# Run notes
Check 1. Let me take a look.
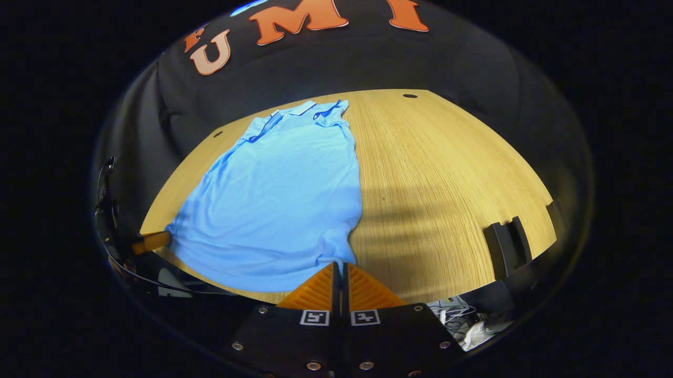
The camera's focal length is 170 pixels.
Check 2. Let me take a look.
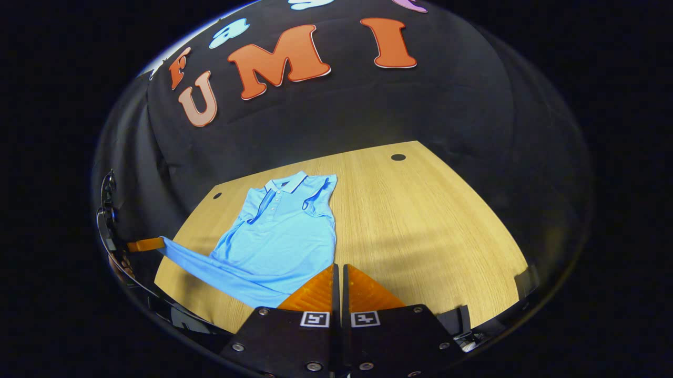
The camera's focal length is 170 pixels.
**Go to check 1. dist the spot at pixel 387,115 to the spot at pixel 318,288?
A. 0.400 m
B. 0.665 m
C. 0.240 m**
A

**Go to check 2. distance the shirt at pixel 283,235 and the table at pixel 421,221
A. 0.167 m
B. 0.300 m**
B

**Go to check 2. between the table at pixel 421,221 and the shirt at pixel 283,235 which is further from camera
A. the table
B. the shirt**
B

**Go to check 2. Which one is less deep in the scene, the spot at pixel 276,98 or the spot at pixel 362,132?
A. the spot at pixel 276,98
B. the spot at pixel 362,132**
A

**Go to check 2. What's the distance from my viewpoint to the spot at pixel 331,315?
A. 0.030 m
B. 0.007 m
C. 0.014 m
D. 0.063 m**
D

